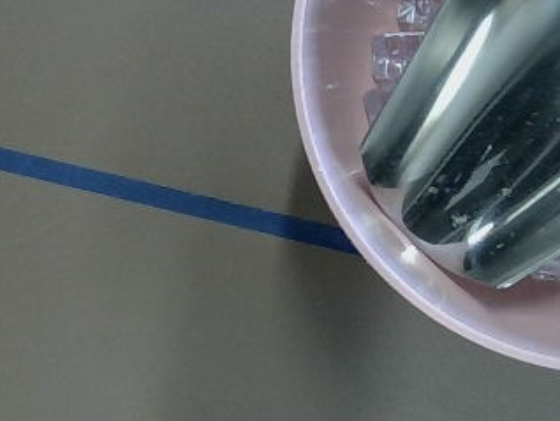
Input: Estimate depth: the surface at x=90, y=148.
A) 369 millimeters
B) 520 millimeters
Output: A)
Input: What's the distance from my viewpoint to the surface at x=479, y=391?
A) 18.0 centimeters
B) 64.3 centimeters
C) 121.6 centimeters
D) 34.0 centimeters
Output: D)
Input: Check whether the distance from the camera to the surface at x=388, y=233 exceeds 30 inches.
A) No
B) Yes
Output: A)
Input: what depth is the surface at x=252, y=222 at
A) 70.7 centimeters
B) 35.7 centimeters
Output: B)
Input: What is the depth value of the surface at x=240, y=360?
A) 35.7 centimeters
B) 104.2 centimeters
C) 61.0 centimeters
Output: A)
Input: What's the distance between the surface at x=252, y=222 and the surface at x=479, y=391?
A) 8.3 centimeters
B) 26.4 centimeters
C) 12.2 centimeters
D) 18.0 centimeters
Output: C)
